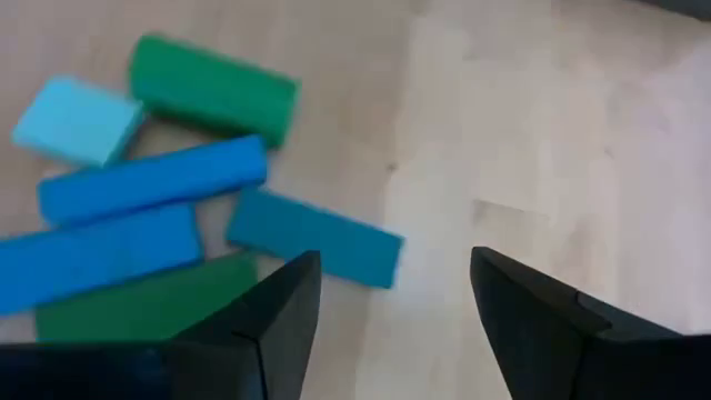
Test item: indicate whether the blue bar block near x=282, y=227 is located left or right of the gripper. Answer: left
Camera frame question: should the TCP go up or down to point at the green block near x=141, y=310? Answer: down
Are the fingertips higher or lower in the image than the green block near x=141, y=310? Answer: higher
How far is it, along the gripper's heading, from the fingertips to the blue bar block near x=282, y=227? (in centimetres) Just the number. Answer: 3.8
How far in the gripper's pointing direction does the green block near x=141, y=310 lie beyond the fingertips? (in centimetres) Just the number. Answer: 1.0
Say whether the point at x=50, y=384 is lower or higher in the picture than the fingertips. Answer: lower
